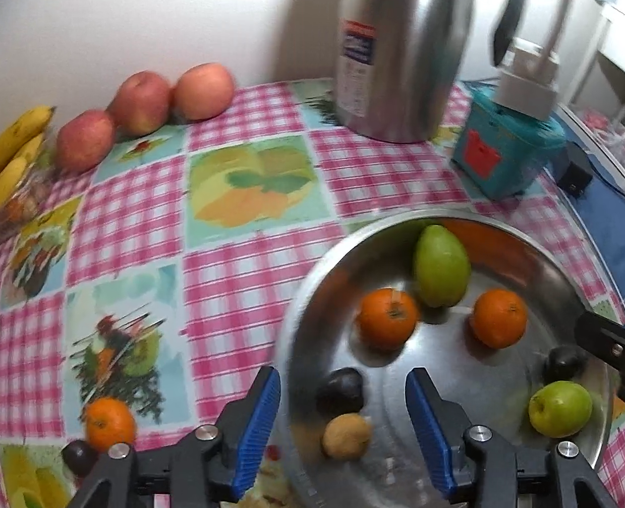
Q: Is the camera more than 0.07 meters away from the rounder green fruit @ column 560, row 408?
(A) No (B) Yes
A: (B)
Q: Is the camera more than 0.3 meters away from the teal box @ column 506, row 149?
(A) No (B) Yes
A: (A)
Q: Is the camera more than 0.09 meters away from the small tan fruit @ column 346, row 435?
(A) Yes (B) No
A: (A)
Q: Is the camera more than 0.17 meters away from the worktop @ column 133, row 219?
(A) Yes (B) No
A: (A)
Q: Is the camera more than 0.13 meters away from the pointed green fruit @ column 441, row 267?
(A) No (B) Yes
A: (B)
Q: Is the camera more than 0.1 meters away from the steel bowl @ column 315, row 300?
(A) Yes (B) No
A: (A)
